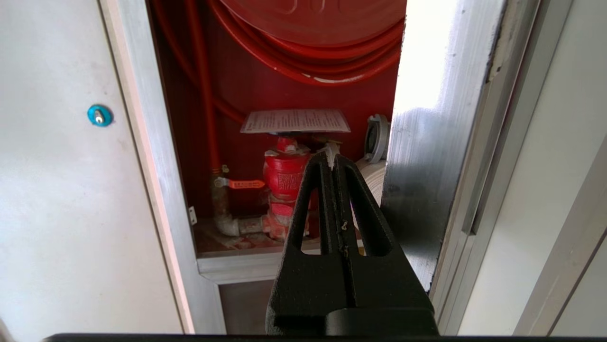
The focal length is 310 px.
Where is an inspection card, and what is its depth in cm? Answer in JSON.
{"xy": [295, 121], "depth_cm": 59.5}
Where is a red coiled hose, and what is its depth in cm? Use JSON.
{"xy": [322, 52], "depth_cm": 51.5}
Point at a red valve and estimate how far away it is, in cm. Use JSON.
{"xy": [285, 171], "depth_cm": 62.6}
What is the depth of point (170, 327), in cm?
99.0
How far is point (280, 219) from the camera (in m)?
0.692
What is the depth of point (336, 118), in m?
0.604
